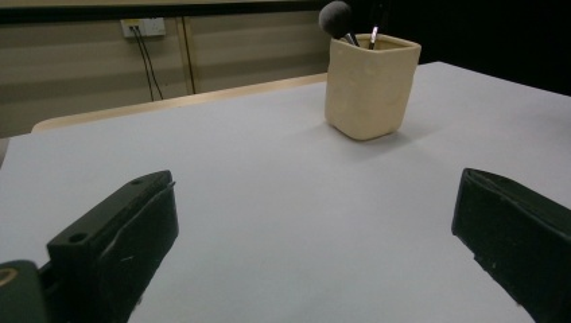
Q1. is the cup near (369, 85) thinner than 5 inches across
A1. yes

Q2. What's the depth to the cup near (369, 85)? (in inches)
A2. 12.3

